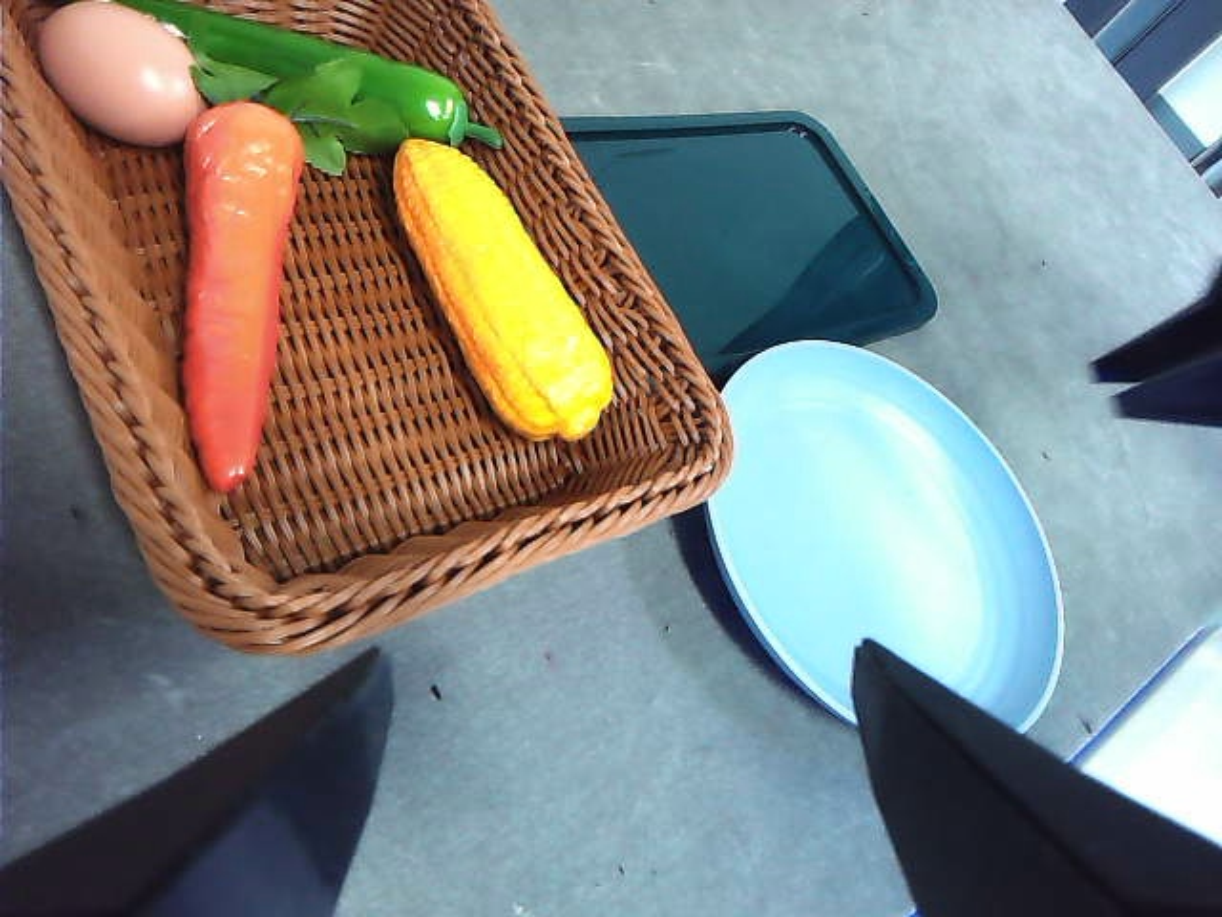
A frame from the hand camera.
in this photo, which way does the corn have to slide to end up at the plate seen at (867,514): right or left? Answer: right
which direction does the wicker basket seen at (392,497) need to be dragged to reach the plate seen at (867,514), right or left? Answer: right
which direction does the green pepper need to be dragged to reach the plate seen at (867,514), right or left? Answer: right
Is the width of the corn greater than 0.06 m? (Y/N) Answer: N
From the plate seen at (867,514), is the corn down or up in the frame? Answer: up
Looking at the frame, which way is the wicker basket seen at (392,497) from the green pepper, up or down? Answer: down
